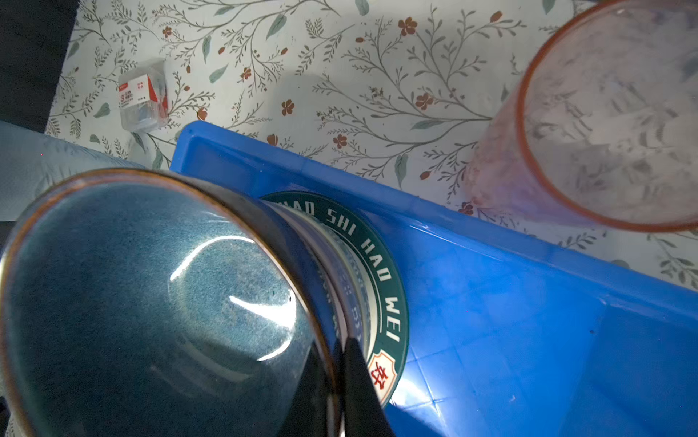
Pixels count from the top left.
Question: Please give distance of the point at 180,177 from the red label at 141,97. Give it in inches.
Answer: About 12.6 in

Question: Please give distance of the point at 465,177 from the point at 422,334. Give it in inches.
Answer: About 5.5 in

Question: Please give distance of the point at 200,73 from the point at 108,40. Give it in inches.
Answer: About 7.0 in

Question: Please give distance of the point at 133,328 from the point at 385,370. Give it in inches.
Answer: About 6.6 in

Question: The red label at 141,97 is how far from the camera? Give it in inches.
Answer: About 11.8 in

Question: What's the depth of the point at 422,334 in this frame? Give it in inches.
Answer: About 8.8 in

